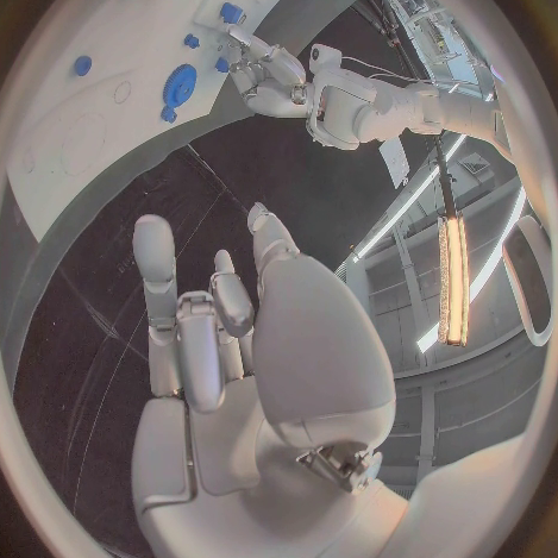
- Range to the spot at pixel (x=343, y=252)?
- 120.1 centimeters
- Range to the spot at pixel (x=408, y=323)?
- 217.3 centimeters
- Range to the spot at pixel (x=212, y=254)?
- 77.8 centimeters
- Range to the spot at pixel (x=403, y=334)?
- 215.3 centimeters
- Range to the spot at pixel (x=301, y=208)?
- 103.1 centimeters
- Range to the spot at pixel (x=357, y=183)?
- 96.6 centimeters
